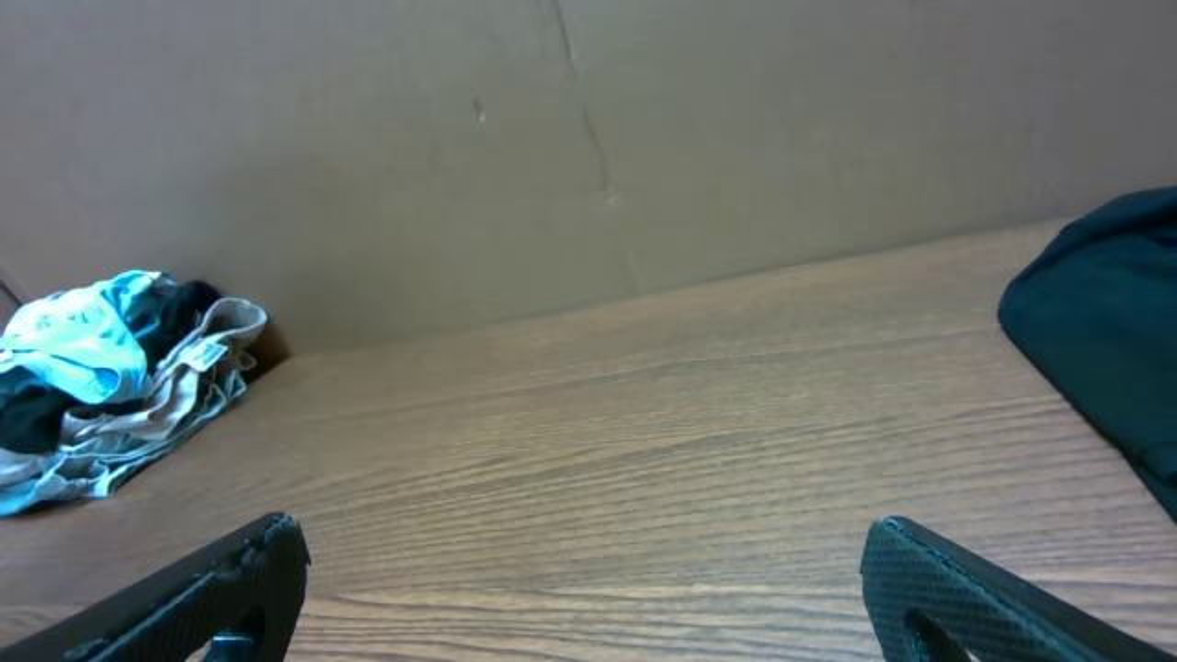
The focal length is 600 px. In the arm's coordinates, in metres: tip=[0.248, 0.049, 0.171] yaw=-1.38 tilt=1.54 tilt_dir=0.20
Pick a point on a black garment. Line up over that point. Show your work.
Black garment: at (1104, 315)
Going straight down, the gripper lands: below the image
Error right in the image ≈ 0.296 m
Error up in the image ≈ 0.275 m
Image right, in the arm's axes = (cos(yaw), sin(yaw)) = (cos(-1.38), sin(-1.38)) = (0.190, -0.982)
Image up, in the arm's axes = (-sin(yaw), cos(yaw)) = (0.982, 0.190)
Move = error right × image right + error up × image up = 0.296 × (0.190, -0.982) + 0.275 × (0.982, 0.190) = (0.326, -0.238) m
Target = tip + move = (0.248, 0.049) + (0.326, -0.238) = (0.574, -0.189) m
Distance to move = √(0.326² + (-0.238)²) = 0.404 m
Lined up before moving (within 0.02 m)? 0.404 ≥ 0.02, so no
